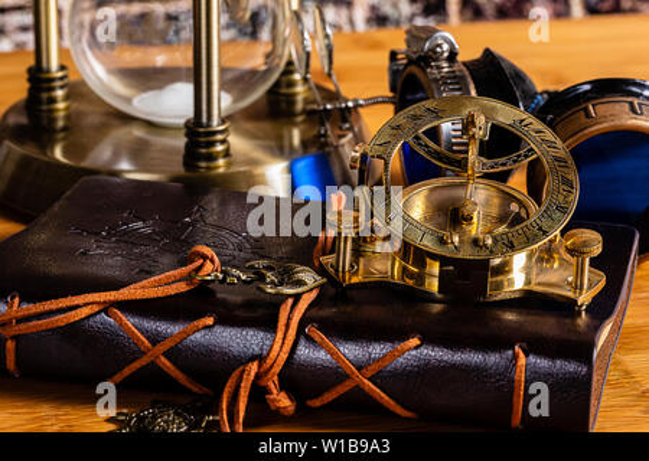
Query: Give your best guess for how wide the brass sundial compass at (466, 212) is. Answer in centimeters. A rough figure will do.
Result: approx. 10 centimeters
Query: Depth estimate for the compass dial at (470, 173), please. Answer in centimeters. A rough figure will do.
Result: approx. 62 centimeters
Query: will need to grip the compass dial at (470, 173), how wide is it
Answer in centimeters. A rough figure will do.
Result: approx. 8 centimeters
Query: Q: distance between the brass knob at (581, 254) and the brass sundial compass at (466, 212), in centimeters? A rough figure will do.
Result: approx. 5 centimeters
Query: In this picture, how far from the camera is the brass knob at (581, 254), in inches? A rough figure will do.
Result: approx. 23 inches
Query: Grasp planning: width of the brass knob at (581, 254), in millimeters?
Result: approx. 12 millimeters
